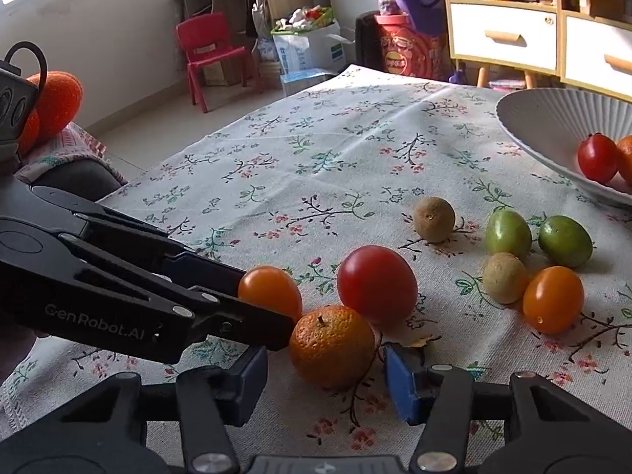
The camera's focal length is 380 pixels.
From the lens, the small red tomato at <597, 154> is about 21 cm away.
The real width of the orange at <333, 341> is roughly 3 cm.
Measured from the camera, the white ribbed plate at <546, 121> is 27 cm away.
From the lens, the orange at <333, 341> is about 13 cm away.
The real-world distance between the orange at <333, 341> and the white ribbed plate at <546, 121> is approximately 28 cm.
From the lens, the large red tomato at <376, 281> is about 17 cm away.
